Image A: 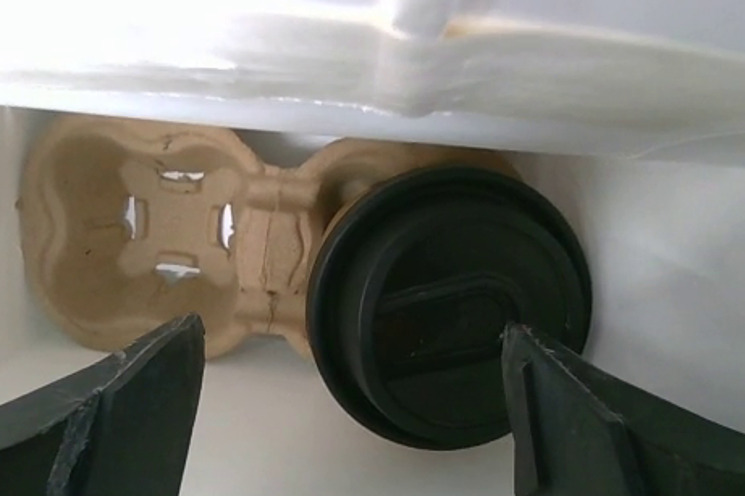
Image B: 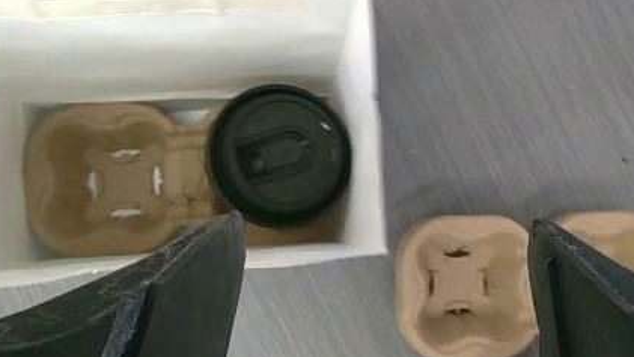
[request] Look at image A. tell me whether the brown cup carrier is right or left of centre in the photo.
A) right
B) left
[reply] B
